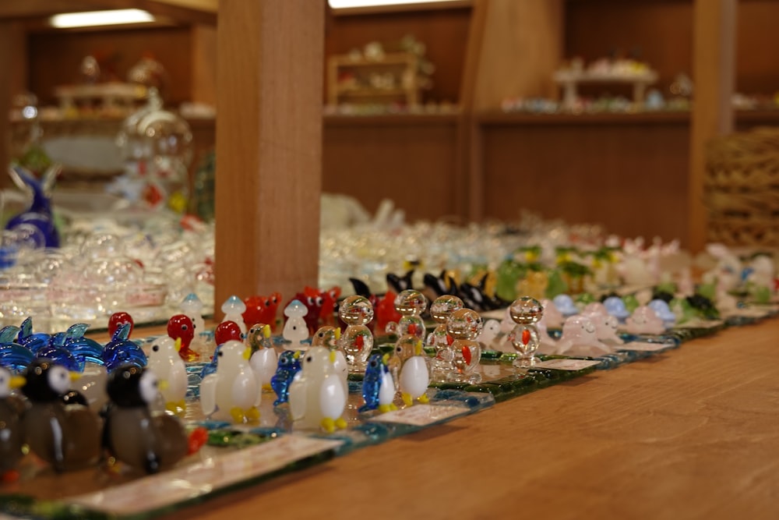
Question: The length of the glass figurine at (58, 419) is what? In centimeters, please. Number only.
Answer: 3.5

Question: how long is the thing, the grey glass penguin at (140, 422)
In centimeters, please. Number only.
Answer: 3.3

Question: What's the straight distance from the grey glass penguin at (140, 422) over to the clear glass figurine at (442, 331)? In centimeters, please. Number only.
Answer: 17.6

